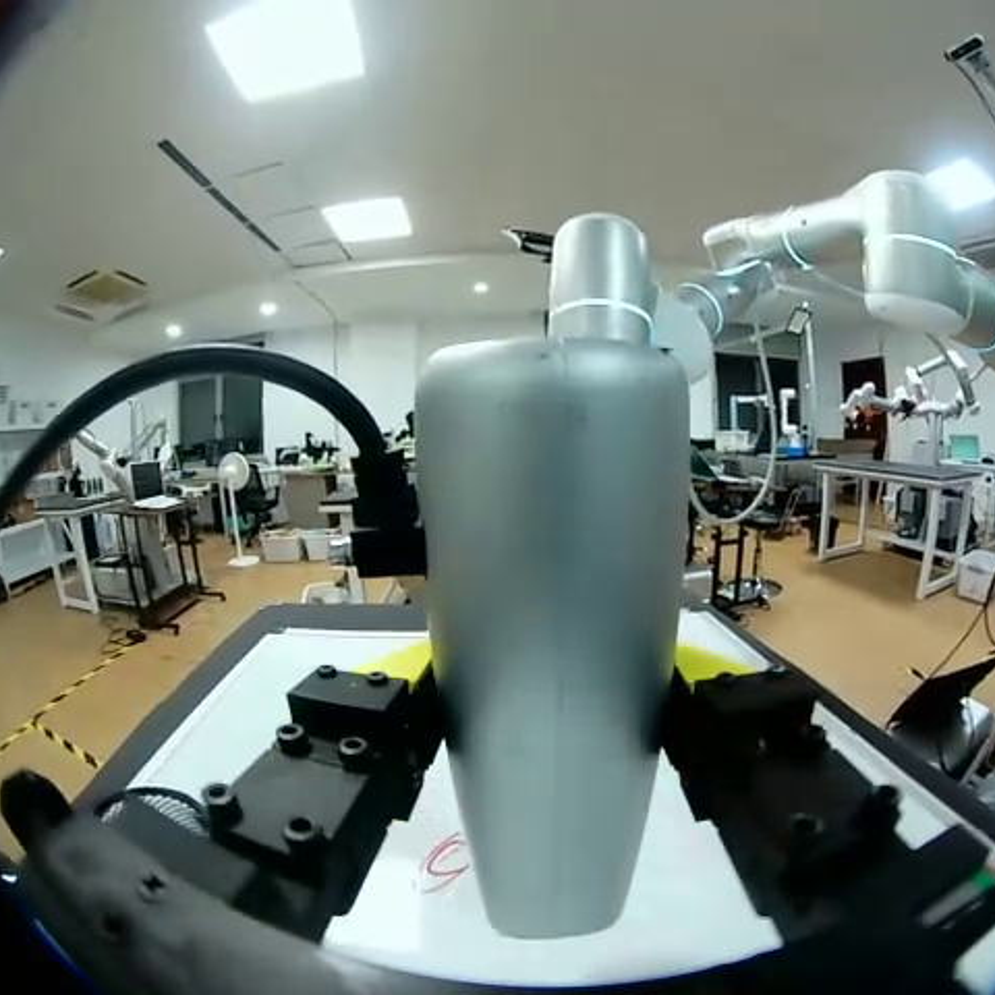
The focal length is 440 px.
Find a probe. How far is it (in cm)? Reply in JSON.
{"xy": [552, 620], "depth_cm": 7.4}
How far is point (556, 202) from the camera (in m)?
2.67
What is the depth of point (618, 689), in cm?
7.7
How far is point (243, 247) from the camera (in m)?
2.40
